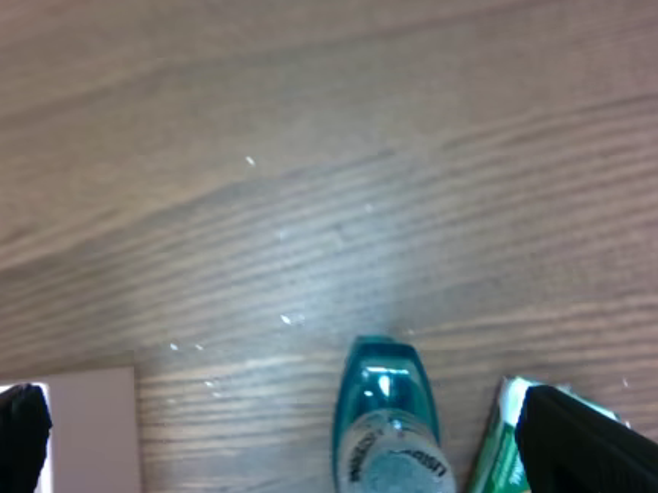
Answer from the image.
Say the move that gets the fingers lined up with the green packet. Reply in plain English. -> 11.5 cm right and 16.6 cm down, then it's aligned.
How much further along its pointing direction must the tool tip go to reach the level of the green packet? Reply in plain English. -> 11.6 cm along the approach axis.
